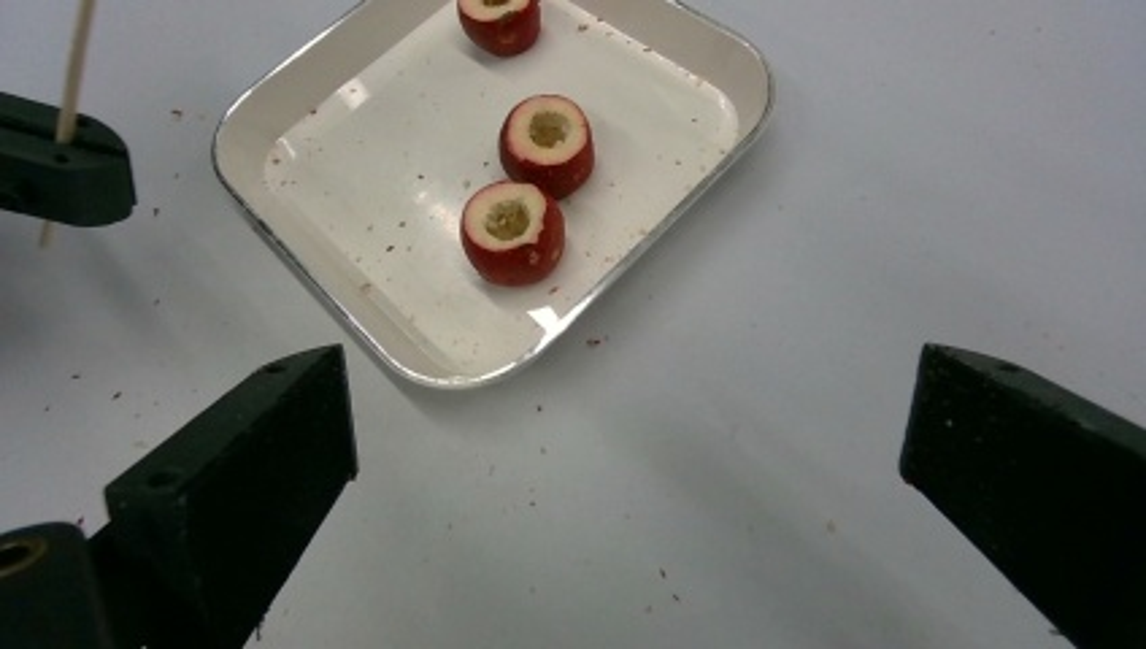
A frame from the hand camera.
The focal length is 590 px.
Operator: Would the tray at (355, 141) appear on the right or left if this photo were shown unmirrored?
Robot: Left
Operator: To tow the tray at (355, 141) toward the nearer side edge of the picture, do you pull it left?
Robot: Yes
